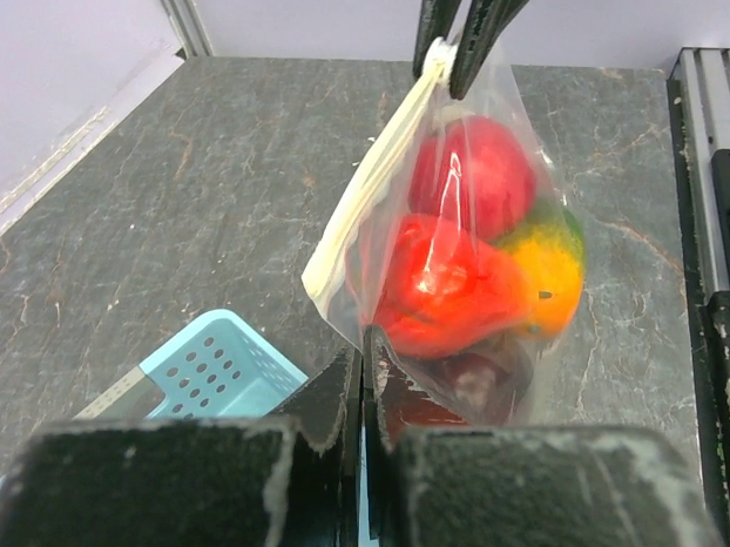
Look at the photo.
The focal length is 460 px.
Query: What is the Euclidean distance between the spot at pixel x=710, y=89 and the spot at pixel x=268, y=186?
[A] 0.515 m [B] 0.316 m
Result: A
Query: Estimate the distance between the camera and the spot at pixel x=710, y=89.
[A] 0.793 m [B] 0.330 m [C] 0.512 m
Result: C
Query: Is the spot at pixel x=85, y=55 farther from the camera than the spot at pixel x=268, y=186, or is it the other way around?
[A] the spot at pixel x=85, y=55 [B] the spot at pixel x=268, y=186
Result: A
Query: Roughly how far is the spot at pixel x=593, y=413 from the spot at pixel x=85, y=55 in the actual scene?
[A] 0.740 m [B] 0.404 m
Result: A
